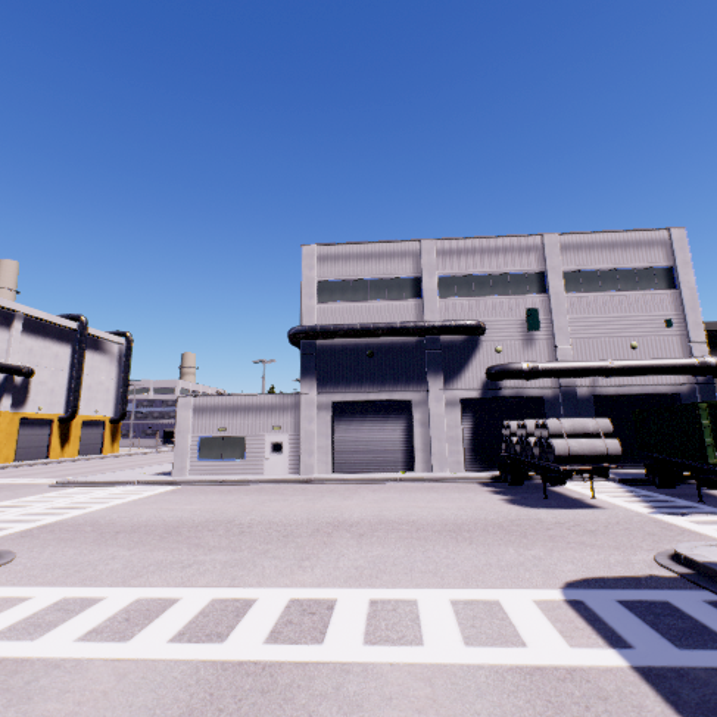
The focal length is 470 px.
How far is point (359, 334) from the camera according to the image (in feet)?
96.9

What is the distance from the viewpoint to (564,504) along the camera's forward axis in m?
18.4

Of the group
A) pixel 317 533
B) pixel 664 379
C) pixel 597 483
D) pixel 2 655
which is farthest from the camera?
pixel 664 379

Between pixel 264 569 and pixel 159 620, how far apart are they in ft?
9.82

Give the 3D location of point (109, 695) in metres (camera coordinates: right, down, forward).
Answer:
(-2.85, 3.83, 5.73)

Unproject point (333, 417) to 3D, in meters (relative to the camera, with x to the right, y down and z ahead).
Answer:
(-1.58, 3.62, 30.21)

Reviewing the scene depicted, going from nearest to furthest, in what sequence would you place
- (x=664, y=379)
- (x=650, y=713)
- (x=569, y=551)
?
1. (x=650, y=713)
2. (x=569, y=551)
3. (x=664, y=379)

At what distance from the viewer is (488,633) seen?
7.18m

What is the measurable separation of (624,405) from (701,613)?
78.6 ft

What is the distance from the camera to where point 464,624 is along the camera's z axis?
24.6ft

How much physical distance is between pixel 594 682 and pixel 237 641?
4643 millimetres

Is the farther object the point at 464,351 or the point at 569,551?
the point at 464,351

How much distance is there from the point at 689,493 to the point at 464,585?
16419 mm

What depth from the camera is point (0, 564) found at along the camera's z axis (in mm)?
11218

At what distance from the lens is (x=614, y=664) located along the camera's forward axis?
245 inches

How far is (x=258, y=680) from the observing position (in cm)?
599

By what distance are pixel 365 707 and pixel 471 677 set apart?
1.40 meters

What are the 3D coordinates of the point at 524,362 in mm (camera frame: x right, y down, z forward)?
(9922, 174, 28241)

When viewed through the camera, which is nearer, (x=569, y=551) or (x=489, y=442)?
(x=569, y=551)

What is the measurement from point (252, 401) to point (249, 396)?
349 millimetres

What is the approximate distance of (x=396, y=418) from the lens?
98.3 feet

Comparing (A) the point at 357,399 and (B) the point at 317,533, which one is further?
(A) the point at 357,399

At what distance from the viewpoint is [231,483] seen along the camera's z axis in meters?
27.1
